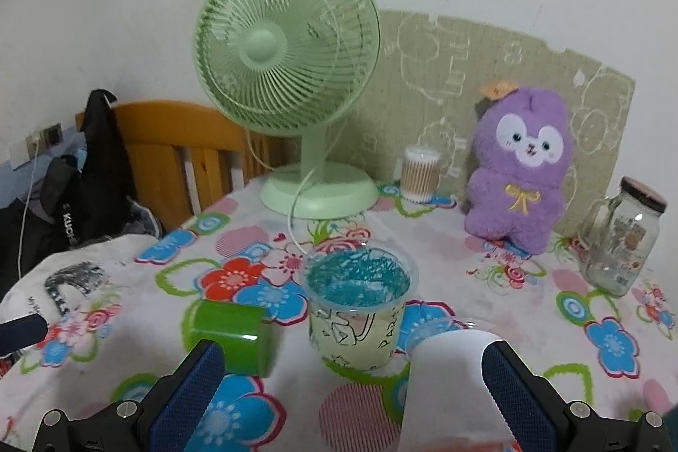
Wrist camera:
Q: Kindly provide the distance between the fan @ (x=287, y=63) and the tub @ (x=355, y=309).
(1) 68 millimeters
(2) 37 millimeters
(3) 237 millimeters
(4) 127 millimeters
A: 3
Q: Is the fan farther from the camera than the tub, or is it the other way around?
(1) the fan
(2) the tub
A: 1
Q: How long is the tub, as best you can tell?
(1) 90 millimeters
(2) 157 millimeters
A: 1
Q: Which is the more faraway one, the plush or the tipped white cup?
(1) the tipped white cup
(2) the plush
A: 2
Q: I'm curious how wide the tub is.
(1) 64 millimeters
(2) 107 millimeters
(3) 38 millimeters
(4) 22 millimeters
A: 1
